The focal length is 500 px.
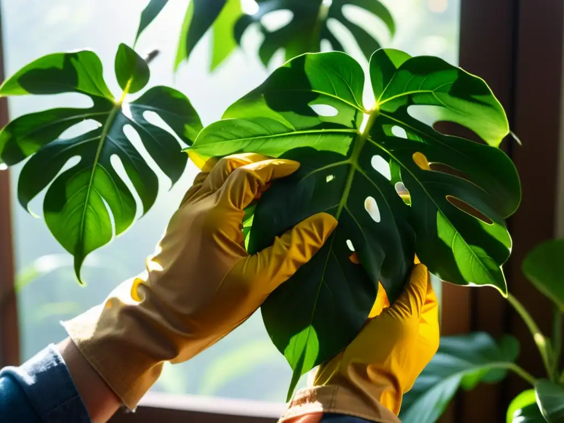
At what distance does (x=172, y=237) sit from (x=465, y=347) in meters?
0.55

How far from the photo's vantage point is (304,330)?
1.61 feet

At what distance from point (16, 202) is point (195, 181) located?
2.33 feet

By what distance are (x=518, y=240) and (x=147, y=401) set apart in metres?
0.82

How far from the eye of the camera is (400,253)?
54 centimetres

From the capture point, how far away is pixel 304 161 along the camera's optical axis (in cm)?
58

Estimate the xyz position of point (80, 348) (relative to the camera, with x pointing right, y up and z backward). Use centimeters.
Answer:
(-26, -18, -64)

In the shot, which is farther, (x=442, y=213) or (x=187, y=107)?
(x=187, y=107)

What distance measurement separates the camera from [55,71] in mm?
667

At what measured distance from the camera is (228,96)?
1.04 meters

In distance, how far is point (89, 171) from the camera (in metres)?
0.67

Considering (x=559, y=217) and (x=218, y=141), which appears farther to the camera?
(x=559, y=217)

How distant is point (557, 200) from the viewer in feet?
2.92

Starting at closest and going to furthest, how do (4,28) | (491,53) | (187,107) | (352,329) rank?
(352,329), (187,107), (491,53), (4,28)

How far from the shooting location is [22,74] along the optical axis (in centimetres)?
65

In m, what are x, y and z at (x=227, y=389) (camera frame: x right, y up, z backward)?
(-0.13, -0.43, -1.20)

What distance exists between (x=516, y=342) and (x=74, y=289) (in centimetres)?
98

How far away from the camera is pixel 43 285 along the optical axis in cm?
122

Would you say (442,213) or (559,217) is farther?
(559,217)

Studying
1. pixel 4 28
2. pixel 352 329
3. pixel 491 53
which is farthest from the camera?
pixel 4 28

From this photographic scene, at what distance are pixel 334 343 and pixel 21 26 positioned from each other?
1.05 metres

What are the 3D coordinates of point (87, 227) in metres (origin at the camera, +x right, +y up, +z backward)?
(-0.26, -0.02, -0.66)

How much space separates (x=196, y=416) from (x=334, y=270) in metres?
0.70
